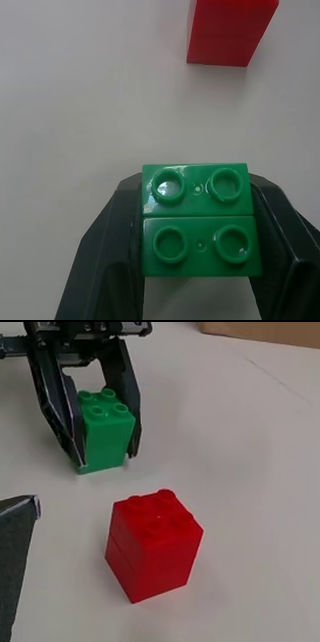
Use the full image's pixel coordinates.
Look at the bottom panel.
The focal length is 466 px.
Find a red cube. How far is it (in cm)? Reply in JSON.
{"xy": [151, 545], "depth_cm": 19.0}
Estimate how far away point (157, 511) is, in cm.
20.6
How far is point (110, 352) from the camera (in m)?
0.299
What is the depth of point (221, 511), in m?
0.271
